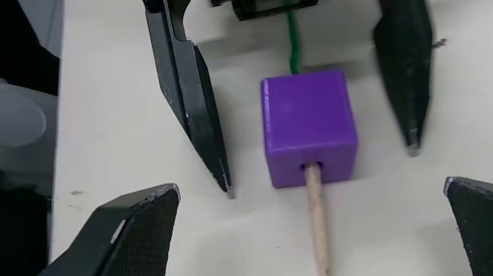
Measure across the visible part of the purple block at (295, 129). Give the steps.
Real span ≈ 2.8 cm
Edge pixels: (263, 134), (353, 123)
Span in the image = sqrt((353 - 263)^2 + (134 - 123)^2) = 91 px
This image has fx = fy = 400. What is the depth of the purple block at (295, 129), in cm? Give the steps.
Depth = focal length * real span / span in the image = 400 * 2.8 / 91 = 12.3 cm
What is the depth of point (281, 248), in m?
0.128
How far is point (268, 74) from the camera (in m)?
0.159
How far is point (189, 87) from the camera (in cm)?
13.2
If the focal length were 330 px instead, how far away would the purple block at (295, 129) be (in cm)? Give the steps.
Depth = focal length * real span / span in the image = 330 * 2.8 / 91 = 10.2 cm
